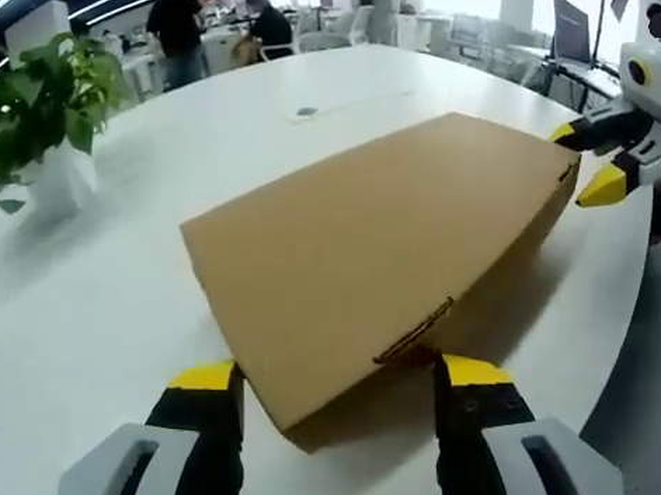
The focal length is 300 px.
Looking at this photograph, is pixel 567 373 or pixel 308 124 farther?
pixel 308 124

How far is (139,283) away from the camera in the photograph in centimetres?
26.6

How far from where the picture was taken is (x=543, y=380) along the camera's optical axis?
0.571 feet

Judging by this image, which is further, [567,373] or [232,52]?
[232,52]

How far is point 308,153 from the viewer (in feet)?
1.350

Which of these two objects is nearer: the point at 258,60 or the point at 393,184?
the point at 393,184

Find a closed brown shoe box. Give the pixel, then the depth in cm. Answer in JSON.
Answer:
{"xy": [374, 254], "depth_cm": 12.7}

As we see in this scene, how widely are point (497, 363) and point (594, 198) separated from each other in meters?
0.151

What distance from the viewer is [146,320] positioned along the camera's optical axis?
237 millimetres

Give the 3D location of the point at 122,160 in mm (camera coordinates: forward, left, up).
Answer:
(472, 420, 167)

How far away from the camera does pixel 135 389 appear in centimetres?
19.0

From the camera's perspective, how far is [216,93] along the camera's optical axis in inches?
26.86

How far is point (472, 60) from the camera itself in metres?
3.516

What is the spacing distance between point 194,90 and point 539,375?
0.997 m

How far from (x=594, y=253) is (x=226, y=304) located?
0.380m

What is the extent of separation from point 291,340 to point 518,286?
23.2cm

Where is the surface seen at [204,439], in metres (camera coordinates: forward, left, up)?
(0.061, 0.033, -0.051)

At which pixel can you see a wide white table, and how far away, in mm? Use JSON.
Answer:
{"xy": [91, 260], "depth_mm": 292}

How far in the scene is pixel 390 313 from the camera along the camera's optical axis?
0.342 feet
